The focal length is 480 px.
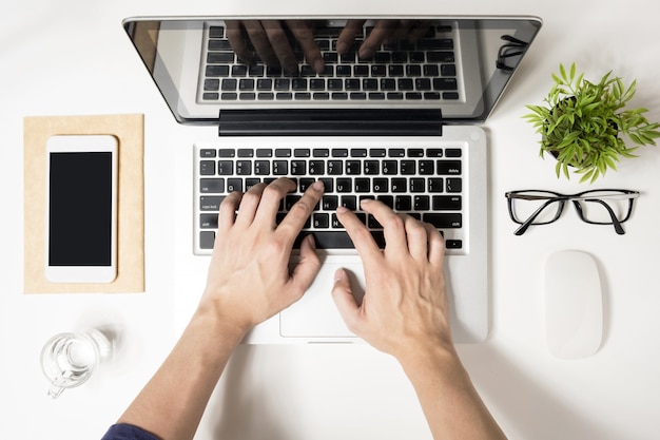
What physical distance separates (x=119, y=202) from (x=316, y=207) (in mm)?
326

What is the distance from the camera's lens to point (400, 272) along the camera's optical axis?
716mm

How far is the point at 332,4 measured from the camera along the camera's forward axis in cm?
78

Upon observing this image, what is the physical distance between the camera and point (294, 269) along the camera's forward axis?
738 millimetres

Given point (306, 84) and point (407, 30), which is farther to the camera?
point (306, 84)

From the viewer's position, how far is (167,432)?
0.65 metres

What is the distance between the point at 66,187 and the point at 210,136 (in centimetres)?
25

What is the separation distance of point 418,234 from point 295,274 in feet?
0.64

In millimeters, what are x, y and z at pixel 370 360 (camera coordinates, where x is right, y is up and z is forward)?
(66, -227, 770)

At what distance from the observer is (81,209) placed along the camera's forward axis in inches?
30.5

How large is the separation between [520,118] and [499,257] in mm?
227

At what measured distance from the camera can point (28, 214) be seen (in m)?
0.79

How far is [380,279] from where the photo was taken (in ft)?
2.34

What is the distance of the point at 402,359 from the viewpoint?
701mm

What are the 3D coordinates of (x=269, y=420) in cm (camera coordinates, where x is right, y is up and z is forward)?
(-10, -32, 77)

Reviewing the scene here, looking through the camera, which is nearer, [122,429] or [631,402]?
[122,429]

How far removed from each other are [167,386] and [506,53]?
644 millimetres

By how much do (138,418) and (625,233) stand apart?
31.0 inches

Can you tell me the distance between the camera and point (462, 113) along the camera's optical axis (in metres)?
0.74

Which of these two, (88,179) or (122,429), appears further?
(88,179)

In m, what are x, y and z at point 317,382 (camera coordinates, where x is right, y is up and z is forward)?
(-0.02, -0.26, 0.77)
